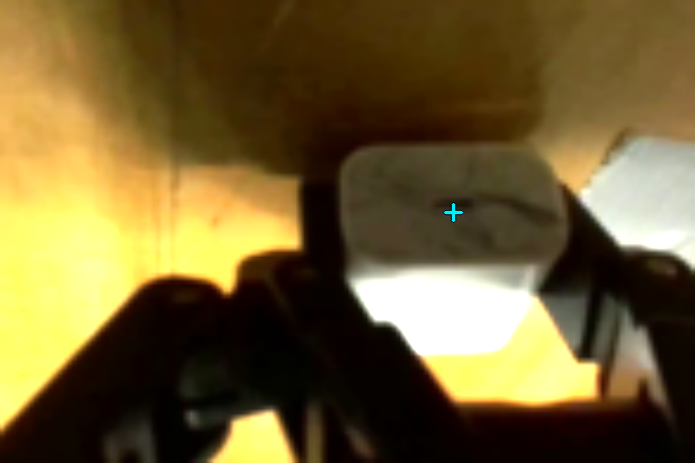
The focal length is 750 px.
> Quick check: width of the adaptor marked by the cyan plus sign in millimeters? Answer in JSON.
{"estimate_mm": 39}
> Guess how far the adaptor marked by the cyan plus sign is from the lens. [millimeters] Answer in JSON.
{"estimate_mm": 136}
